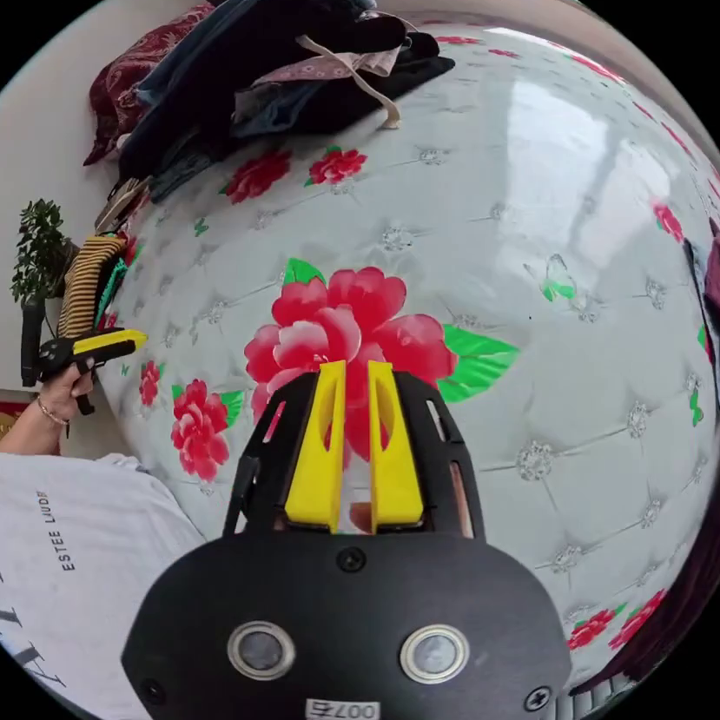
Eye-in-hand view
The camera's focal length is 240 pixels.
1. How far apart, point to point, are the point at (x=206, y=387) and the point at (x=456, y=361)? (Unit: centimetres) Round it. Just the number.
33
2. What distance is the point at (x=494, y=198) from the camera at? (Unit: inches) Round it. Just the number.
9
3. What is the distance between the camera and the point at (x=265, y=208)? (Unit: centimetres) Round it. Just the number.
34
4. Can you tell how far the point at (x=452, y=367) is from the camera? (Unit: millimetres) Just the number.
218
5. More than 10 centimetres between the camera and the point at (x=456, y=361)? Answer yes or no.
Yes
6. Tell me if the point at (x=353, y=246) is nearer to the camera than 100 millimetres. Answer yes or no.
No
